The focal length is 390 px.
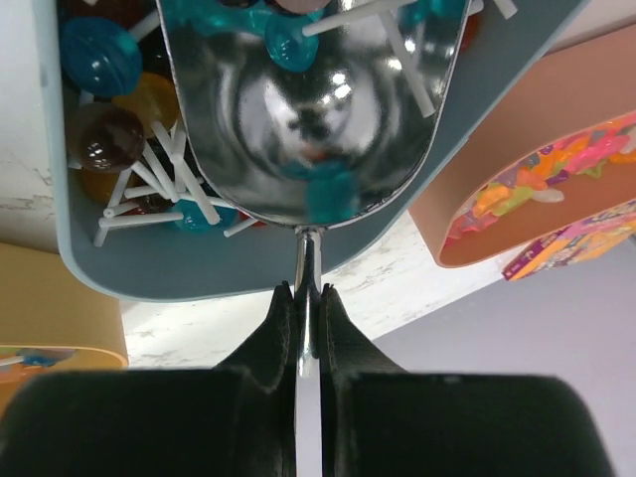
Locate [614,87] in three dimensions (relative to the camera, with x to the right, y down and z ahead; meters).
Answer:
(0.107, -0.054, 0.137)

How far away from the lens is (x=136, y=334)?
0.806ft

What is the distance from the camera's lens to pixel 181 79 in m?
0.086

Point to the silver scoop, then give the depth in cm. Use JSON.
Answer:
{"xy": [309, 130], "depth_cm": 10.5}

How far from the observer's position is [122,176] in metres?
0.107

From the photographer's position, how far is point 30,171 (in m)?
0.121

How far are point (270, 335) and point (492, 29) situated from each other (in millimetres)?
93

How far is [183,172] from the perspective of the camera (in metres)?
0.106

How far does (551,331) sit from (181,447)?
555 mm

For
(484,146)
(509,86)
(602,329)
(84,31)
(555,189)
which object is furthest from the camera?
(602,329)

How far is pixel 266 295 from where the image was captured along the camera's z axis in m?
0.266

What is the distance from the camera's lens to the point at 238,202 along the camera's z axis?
4.27 inches

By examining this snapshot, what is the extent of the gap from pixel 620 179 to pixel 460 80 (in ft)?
0.617

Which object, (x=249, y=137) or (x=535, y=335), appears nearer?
(x=249, y=137)

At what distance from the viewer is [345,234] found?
0.149 metres

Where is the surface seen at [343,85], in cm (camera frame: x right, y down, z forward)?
(0.7, -4.0, 10.1)

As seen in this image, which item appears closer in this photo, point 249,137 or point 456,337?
point 249,137
